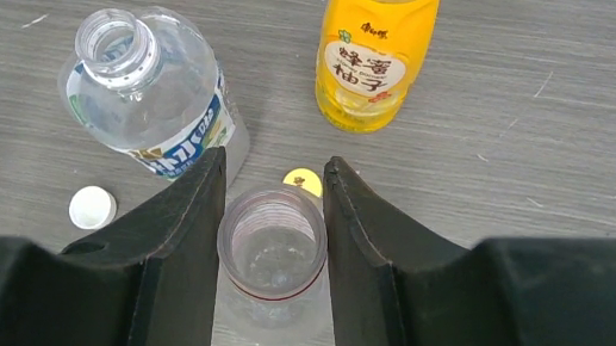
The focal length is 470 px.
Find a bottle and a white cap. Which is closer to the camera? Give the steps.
Bottle: pixel (380, 14), depth: about 21.4 cm
White cap: pixel (92, 205), depth: about 34.2 cm
Comparison: 21.4 < 34.2
Closer: bottle
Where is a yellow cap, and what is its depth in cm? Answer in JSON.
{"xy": [298, 174], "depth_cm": 34.6}
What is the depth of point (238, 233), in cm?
14.5
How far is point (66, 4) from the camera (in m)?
0.415
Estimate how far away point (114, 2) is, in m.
0.413
